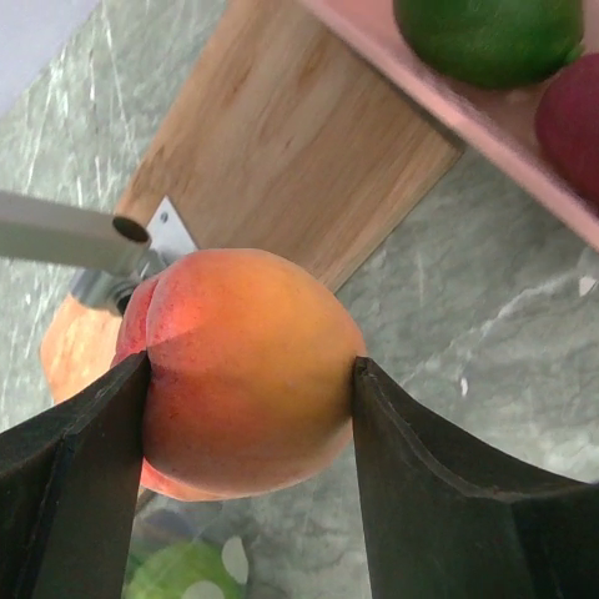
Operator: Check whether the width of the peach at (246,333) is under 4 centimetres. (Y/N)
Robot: N.
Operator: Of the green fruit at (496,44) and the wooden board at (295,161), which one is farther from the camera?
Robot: wooden board
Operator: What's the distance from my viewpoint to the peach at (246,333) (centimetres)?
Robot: 12.8
